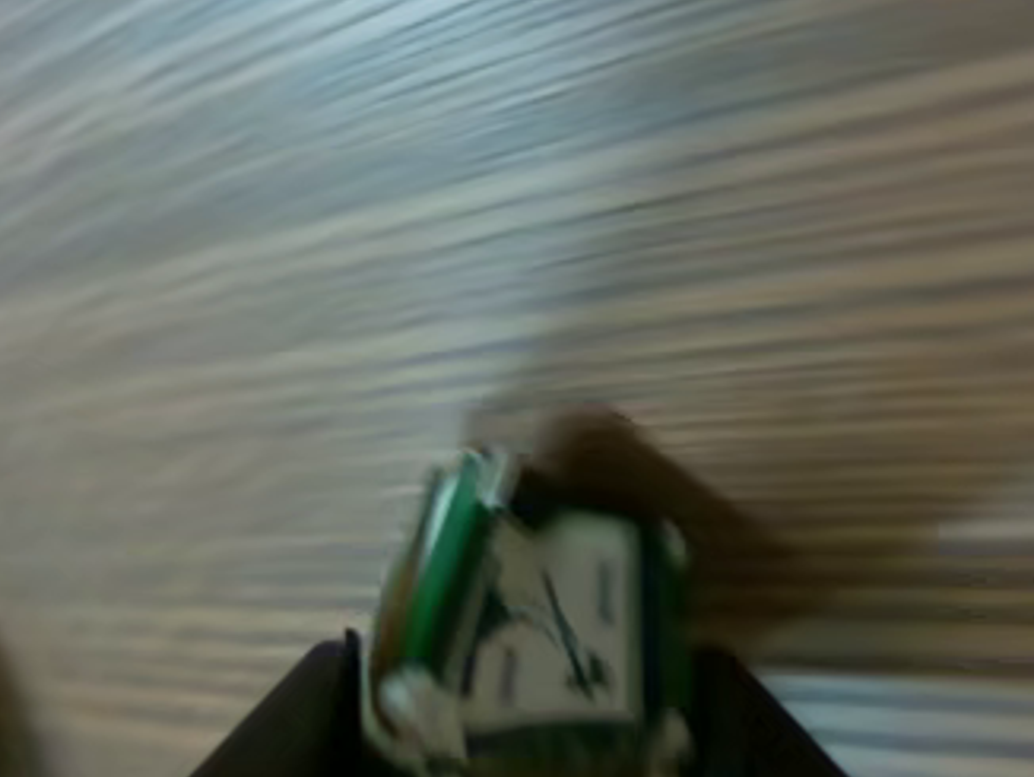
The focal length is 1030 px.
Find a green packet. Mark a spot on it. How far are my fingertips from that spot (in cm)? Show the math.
Where the fingertips would meet: at (521, 688), depth ≈ 9.5 cm
Green packet: at (528, 642), depth ≈ 8.0 cm
Forward = object depth - fingertip depth = 8.0 - 9.5 = -1.5 cm
Right of the fingertips ≈ 0.1 cm
Down from the fingertips ≈ -0.9 cm
Total distance = sqrt(forward^2 + right^2 + down^2) = sqrt((-1.5)^2 + 0.1^2 + (-0.9)^2) = 1.8 cm
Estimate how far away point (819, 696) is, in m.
0.100
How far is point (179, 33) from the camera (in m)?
0.102
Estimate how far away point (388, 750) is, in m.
0.077
